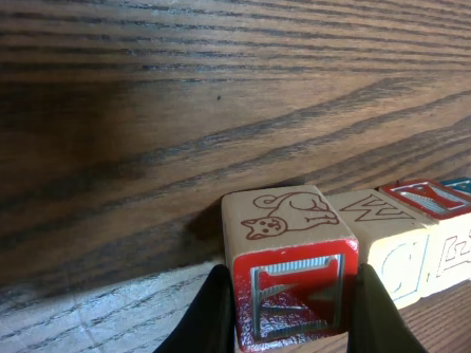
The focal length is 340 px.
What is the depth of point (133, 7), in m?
0.076
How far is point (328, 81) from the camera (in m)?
0.107
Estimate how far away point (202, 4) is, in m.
0.082
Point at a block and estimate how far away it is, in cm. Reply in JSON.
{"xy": [291, 243], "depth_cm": 7.8}
